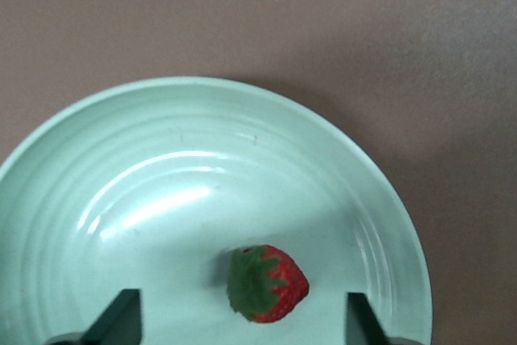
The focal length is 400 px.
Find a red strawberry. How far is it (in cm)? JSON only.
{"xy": [267, 284], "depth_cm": 15.5}
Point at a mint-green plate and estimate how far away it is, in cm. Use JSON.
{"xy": [157, 175], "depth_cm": 17.9}
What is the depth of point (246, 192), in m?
0.178
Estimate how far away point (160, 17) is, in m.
0.179
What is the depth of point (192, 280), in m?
0.184
